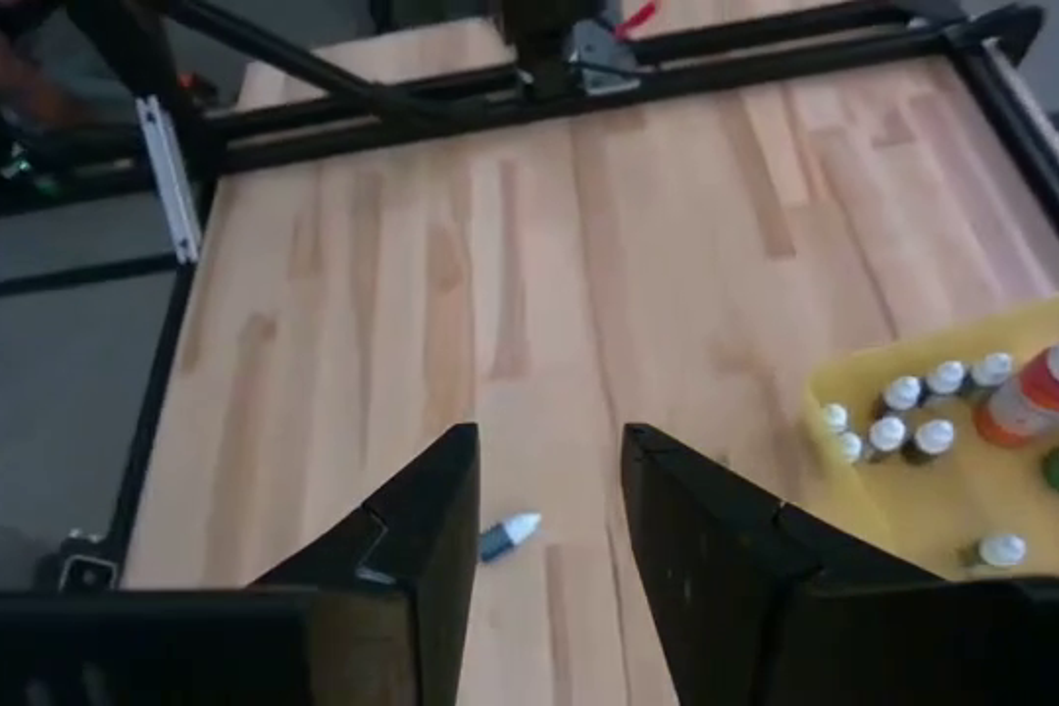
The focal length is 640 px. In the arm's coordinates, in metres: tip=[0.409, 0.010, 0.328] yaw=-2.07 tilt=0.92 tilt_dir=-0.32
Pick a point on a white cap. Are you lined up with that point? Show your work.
White cap: pixel (1005, 550)
Where the gripper would land if lowered vertically: (642, 656)
Error right in the picture ≈ 0.203 m
Error up in the picture ≈ 0.046 m
Picture right, in the arm's axes = (cos(yaw), sin(yaw)) = (cos(-2.07), sin(-2.07)) = (-0.479, -0.878)
Picture up, in the arm's axes = (-sin(yaw), cos(yaw)) = (0.878, -0.479)
Move = error right × picture right + error up × picture up = 0.203 × (-0.479, -0.878) + 0.046 × (0.878, -0.479) = (-0.057, -0.200) m
New position = tip + move = (0.409, 0.010) + (-0.057, -0.200) = (0.352, -0.190) m
Length of the move = √((-0.057)² + (-0.200)²) = 0.208 m
Lined up (within 0.02 m)? 0.208 ≥ 0.02, so no
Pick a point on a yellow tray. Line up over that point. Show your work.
Yellow tray: pixel (979, 493)
Where the gripper would land if lowered vertically: (642, 656)
Error right in the picture ≈ 0.220 m
Error up in the picture ≈ 0.089 m
Picture right, in the arm's axes = (cos(yaw), sin(yaw)) = (cos(-2.07), sin(-2.07)) = (-0.479, -0.878)
Picture up, in the arm's axes = (-sin(yaw), cos(yaw)) = (0.878, -0.479)
Move = error right × picture right + error up × picture up = 0.220 × (-0.479, -0.878) + 0.089 × (0.878, -0.479) = (-0.027, -0.236) m
New position = tip + move = (0.409, 0.010) + (-0.027, -0.236) = (0.382, -0.226) m
Length of the move = √((-0.027)² + (-0.236)²) = 0.238 m
Lined up before moving (within 0.02 m)? 0.238 ≥ 0.02, so no
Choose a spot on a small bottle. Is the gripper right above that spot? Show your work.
Small bottle: pixel (930, 442)
Where the gripper would land if lowered vertically: (642, 656)
Error right in the picture ≈ 0.188 m
Error up in the picture ≈ 0.111 m
Picture right, in the arm's axes = (cos(yaw), sin(yaw)) = (cos(-2.07), sin(-2.07)) = (-0.479, -0.878)
Picture up, in the arm's axes = (-sin(yaw), cos(yaw)) = (0.878, -0.479)
Move = error right × picture right + error up × picture up = 0.188 × (-0.479, -0.878) + 0.111 × (0.878, -0.479) = (0.007, -0.218) m
New position = tip + move = (0.409, 0.010) + (0.007, -0.218) = (0.416, -0.208) m
Length of the move = √(0.007² + (-0.218)²) = 0.218 m
Lined up (within 0.02 m)? 0.218 ≥ 0.02, so no
